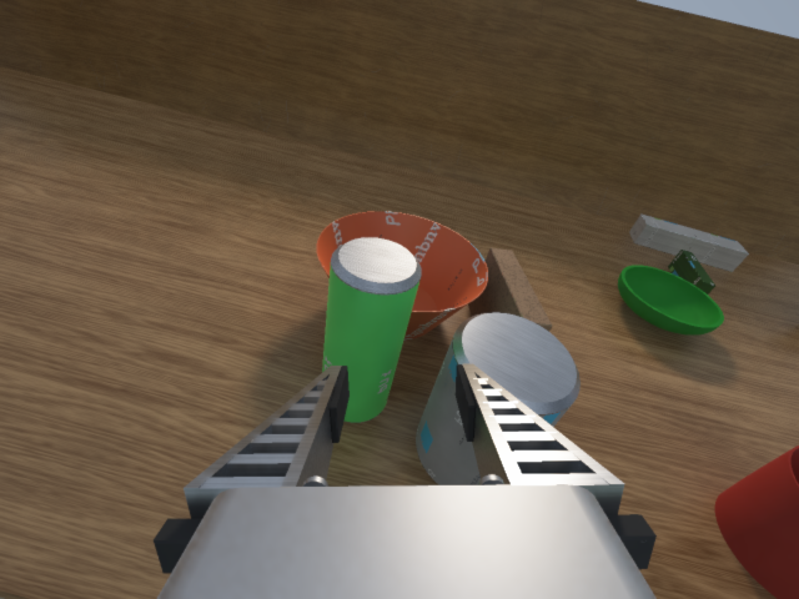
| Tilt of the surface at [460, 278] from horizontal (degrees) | 64° |
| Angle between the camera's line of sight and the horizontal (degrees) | 39° |
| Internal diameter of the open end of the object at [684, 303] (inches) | 4.3 in |
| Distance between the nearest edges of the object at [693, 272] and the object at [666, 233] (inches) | 2.1 in |
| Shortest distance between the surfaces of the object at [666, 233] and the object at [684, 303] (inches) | 5.7 in |
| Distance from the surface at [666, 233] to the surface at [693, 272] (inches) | 4.4 in |
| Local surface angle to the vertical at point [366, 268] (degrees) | 90° |
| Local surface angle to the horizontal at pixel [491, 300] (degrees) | 90° |
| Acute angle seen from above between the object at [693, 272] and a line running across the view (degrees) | 75° |
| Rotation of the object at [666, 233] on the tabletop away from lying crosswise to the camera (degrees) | 16° |
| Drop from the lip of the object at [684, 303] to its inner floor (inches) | 1.3 in |
